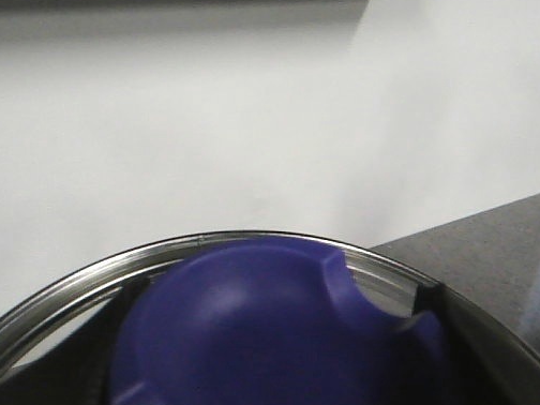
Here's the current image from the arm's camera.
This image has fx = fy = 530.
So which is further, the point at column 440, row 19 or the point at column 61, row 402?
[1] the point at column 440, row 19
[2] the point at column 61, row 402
1
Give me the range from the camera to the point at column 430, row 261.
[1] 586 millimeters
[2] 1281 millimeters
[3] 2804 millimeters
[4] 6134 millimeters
1
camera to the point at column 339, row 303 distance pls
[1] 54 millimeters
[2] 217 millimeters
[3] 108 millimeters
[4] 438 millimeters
3
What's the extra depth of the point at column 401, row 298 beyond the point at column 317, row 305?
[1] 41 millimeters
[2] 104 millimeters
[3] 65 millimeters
3
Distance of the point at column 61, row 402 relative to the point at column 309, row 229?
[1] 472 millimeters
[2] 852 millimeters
1
